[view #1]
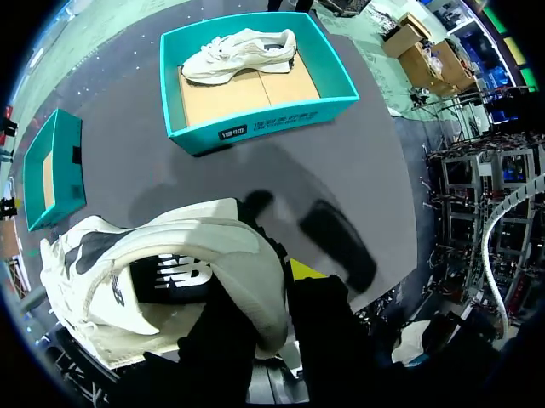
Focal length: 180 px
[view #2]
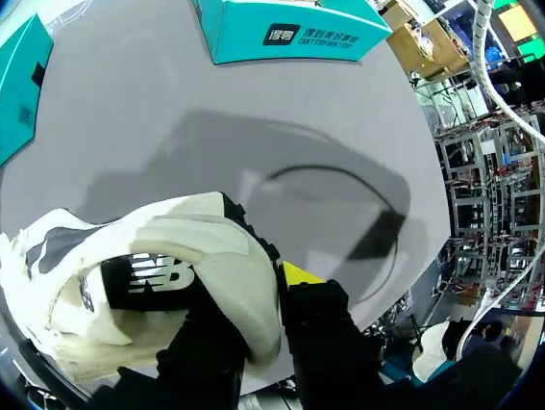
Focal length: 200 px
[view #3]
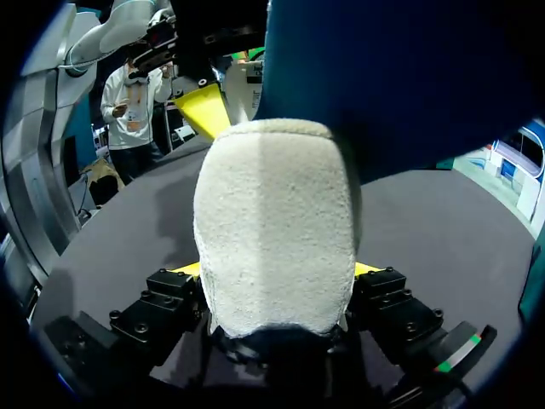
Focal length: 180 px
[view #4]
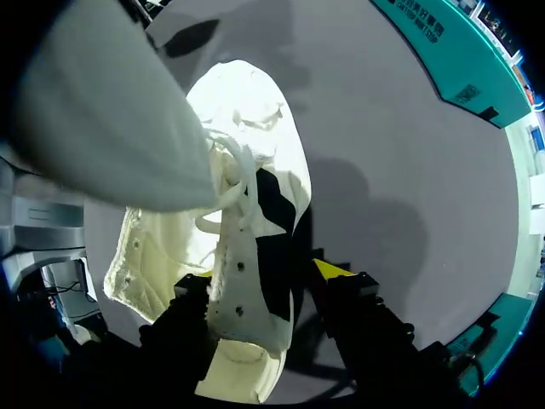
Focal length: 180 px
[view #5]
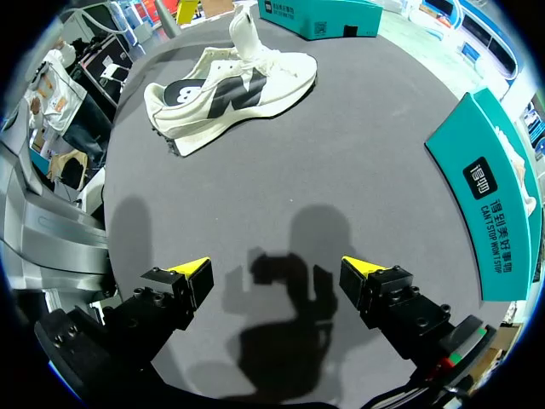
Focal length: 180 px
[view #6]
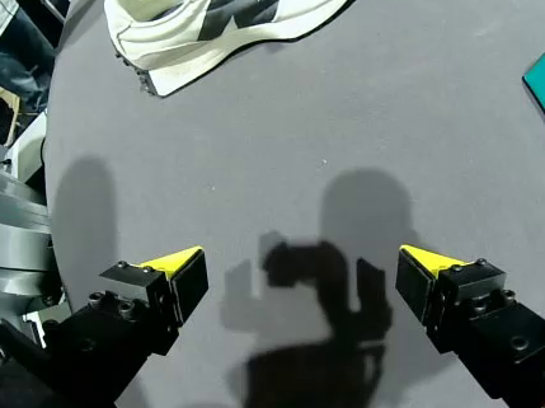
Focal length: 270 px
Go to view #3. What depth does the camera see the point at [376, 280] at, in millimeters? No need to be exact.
67
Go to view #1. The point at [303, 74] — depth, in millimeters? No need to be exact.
423
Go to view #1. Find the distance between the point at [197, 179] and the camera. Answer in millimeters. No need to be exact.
385
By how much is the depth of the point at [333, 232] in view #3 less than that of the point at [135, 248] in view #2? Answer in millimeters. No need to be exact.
24
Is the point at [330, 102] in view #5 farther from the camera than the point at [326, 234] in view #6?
Yep
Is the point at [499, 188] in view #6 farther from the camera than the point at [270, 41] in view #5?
Nope
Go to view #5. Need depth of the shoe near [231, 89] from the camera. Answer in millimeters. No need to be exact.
207
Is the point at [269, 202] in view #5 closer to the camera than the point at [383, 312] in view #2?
Yep
